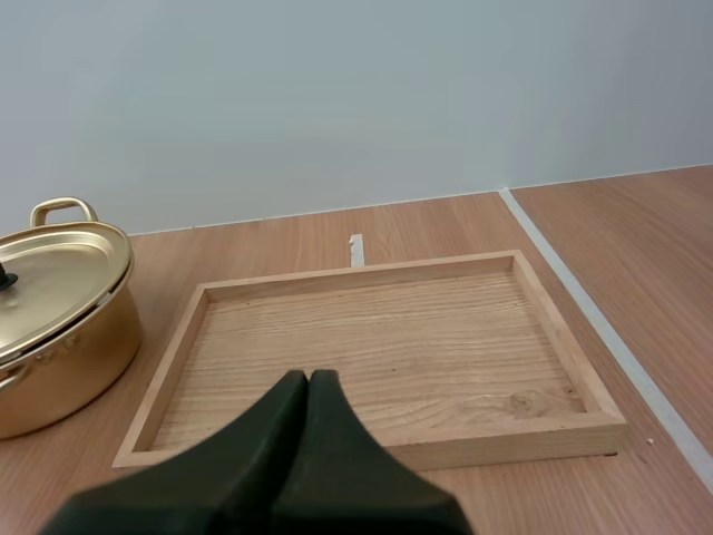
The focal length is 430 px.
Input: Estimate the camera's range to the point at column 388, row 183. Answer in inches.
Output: I'd estimate 18.3 in.
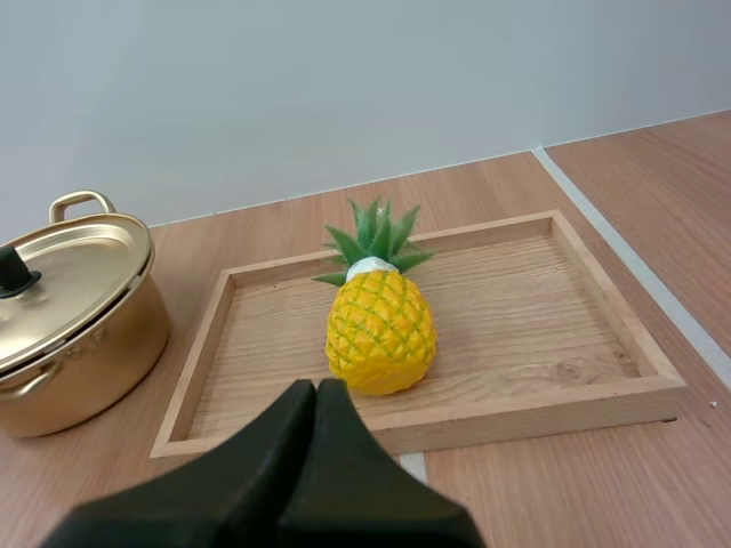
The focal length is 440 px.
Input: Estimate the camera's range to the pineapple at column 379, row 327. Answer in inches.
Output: I'd estimate 8.3 in.
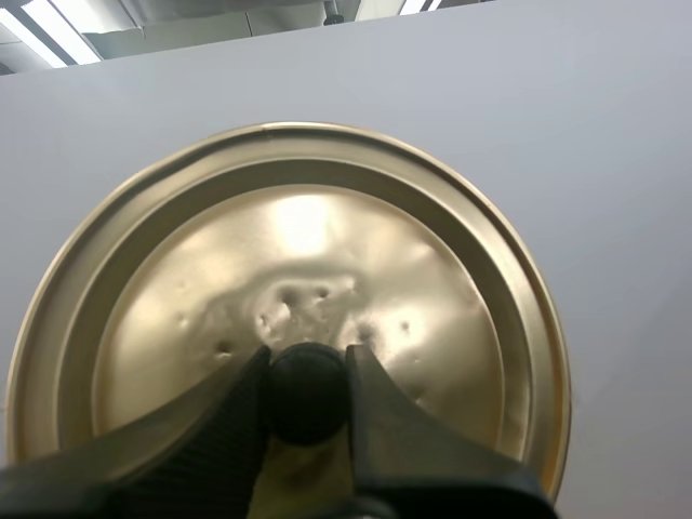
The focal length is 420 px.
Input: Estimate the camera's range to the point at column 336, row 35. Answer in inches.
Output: I'd estimate 13.4 in.
